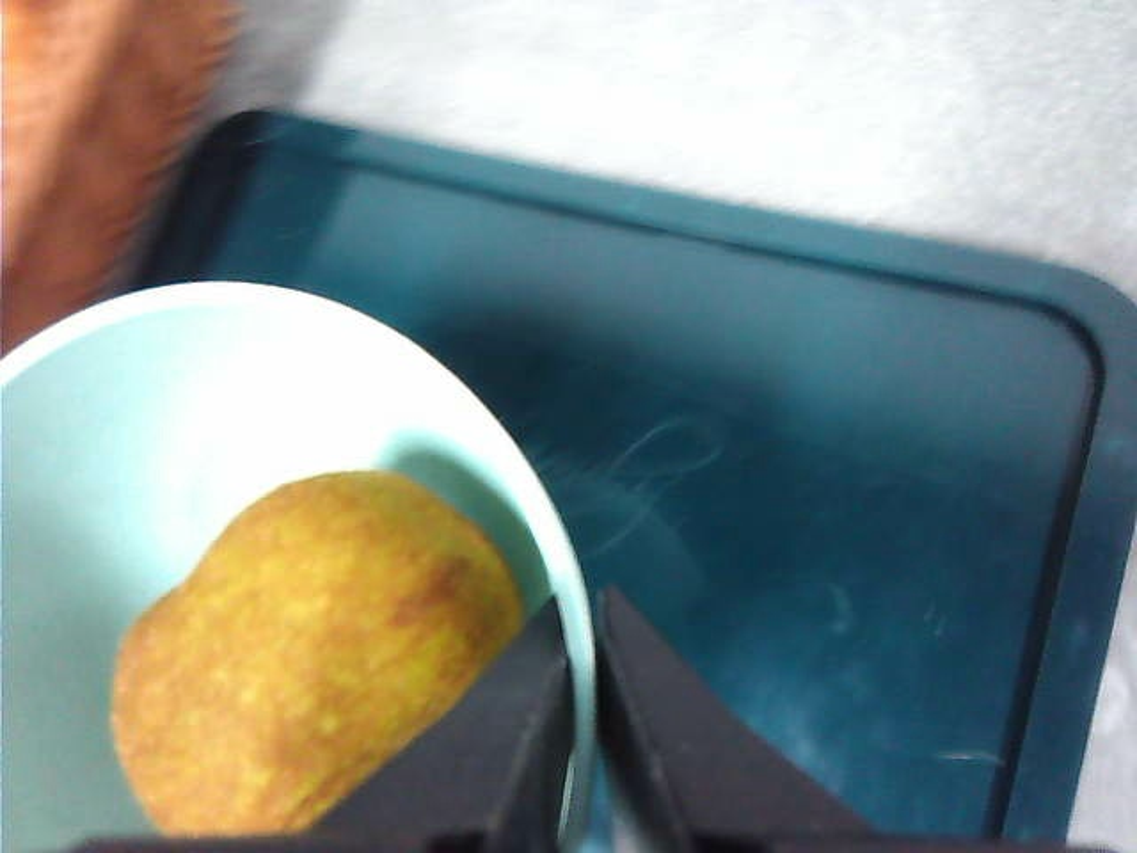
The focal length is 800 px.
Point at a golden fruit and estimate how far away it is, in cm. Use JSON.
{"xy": [311, 649], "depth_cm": 11.9}
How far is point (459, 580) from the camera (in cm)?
12.7
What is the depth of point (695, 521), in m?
0.195
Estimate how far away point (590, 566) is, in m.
0.198
